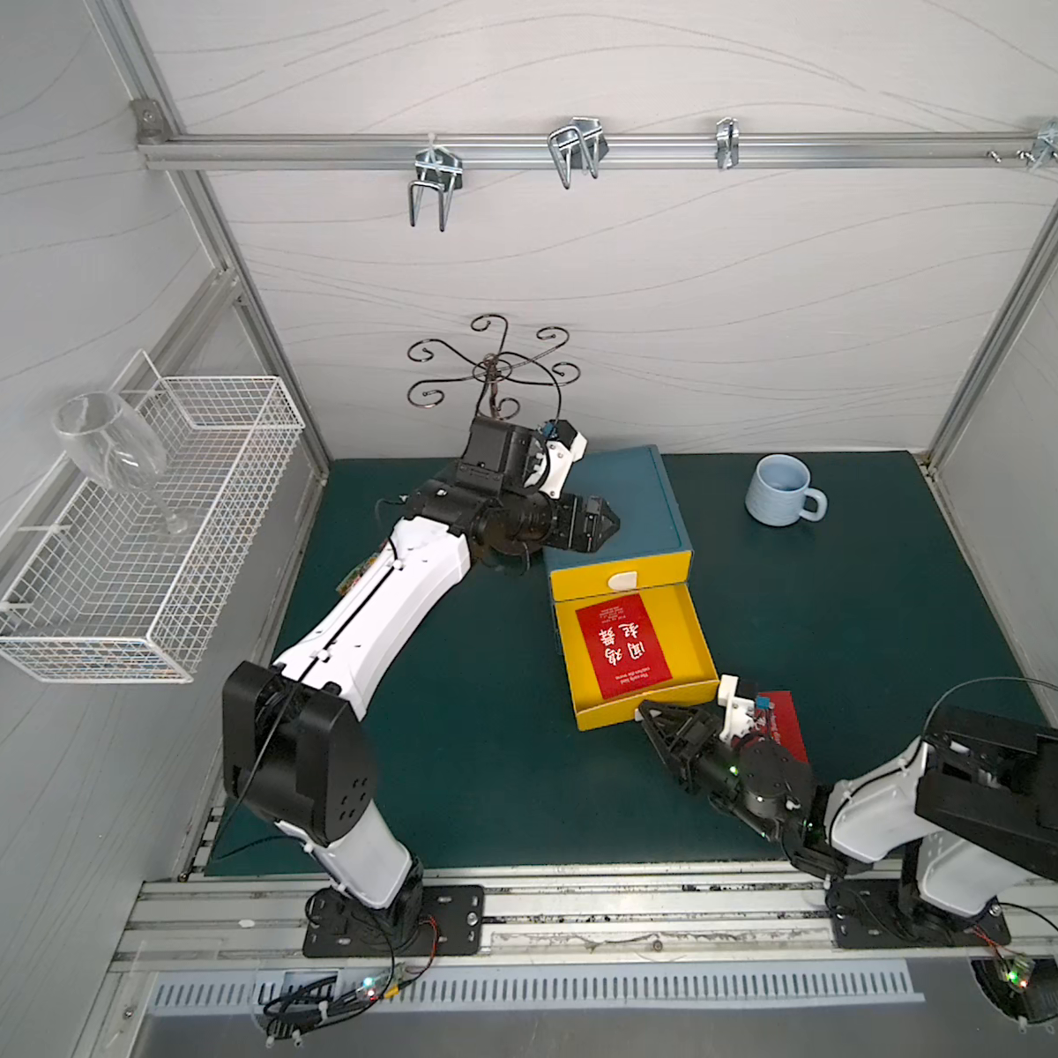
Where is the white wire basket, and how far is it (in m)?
(96, 578), 0.673 m
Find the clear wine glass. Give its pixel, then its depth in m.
(114, 446), 0.673 m
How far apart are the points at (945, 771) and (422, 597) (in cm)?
44.9
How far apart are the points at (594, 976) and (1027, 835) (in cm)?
49.9
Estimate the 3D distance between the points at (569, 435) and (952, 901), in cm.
61.4
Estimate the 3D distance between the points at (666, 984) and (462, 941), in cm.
23.5
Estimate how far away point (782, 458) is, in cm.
114.2
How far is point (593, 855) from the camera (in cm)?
79.7
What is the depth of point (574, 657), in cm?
89.3
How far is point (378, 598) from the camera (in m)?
0.514
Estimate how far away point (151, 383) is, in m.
0.762
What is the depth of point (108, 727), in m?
0.724
